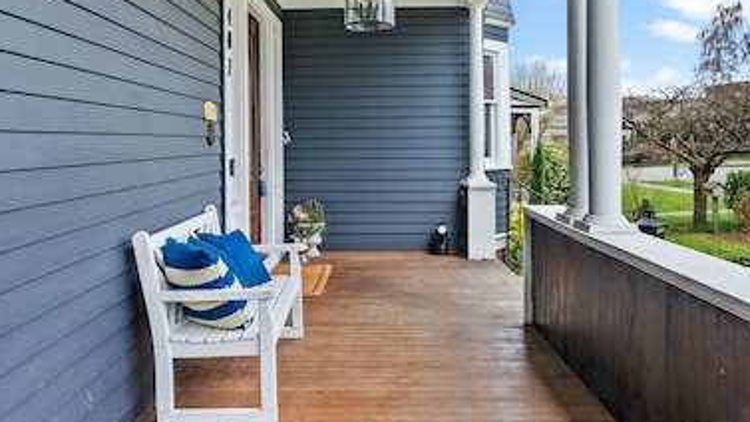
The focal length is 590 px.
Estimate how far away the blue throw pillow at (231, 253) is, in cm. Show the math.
Endpoints: (209, 232), (259, 286)
Real span: about 36.3 cm
Apparent span = sqrt((259 - 209)^2 + (286 - 232)^2) = 74 px
Depth = focal length * real span / apparent span = 590 * 36.3 / 74 = 289.4 cm
